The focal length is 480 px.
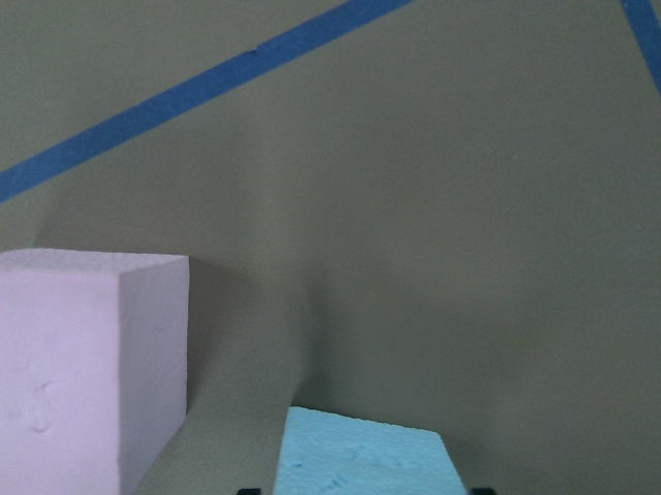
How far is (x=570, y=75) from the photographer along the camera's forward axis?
6.77 inches

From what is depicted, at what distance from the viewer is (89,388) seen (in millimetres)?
122

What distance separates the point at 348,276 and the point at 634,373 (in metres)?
0.115

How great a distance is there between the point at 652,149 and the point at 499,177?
5.7cm

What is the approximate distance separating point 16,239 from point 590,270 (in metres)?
0.212

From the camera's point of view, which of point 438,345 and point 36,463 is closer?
point 36,463

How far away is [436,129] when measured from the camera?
0.569 ft

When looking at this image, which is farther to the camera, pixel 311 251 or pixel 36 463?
pixel 311 251

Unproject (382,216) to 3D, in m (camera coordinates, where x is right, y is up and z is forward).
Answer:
(0.019, 0.012, 0.176)

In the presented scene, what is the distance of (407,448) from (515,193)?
0.099 meters

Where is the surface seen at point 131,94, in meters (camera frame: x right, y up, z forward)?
(-0.071, 0.056, 0.172)

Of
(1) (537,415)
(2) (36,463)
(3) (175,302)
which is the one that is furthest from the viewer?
(1) (537,415)

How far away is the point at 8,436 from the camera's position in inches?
4.82

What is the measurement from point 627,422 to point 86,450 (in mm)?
187

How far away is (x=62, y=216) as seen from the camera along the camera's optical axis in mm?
175

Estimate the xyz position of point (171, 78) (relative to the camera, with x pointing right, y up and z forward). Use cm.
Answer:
(-5.7, 6.1, 17.1)

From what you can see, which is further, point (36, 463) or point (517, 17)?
point (517, 17)

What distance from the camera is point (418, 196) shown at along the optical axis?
17.5cm

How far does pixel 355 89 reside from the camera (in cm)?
17.2

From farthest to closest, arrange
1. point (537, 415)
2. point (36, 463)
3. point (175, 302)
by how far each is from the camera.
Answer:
point (537, 415) > point (175, 302) > point (36, 463)

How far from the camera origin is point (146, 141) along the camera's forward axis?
0.568ft

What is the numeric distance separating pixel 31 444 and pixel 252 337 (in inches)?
2.99

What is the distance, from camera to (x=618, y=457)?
0.184 meters
